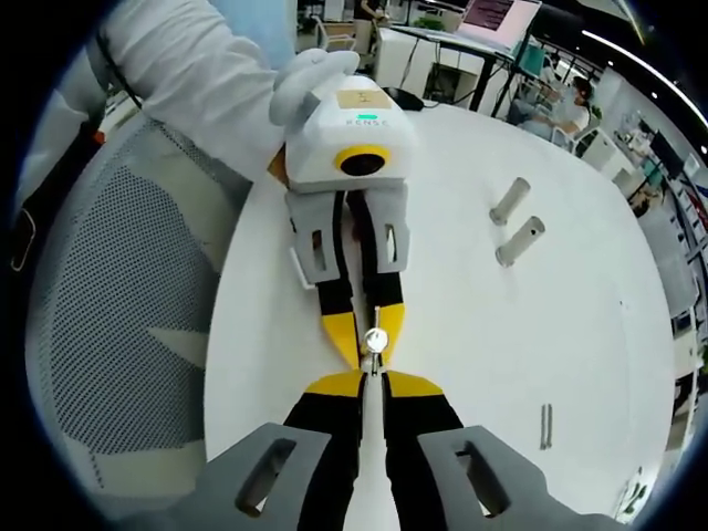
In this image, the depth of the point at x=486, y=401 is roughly 0.159 m.
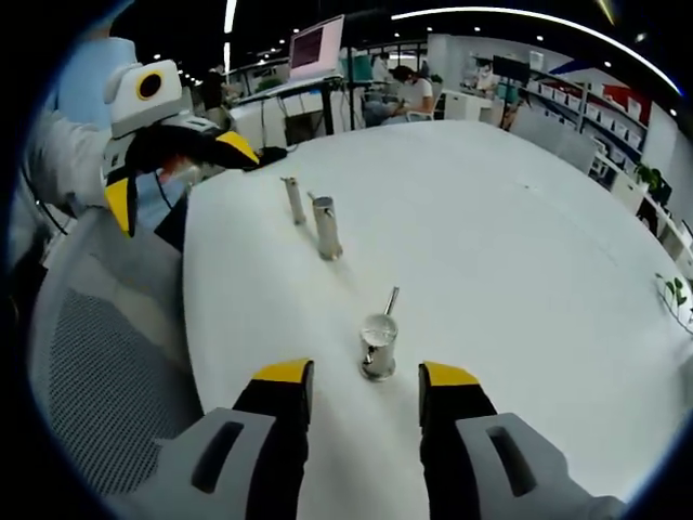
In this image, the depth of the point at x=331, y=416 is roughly 0.132 m.
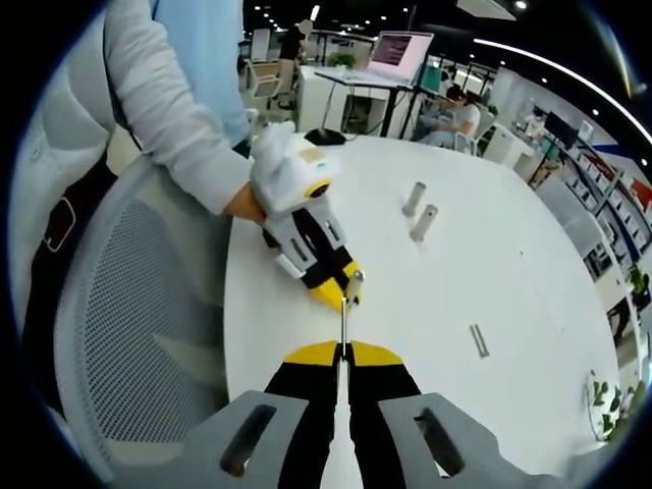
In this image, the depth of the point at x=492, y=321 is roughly 0.256 m.
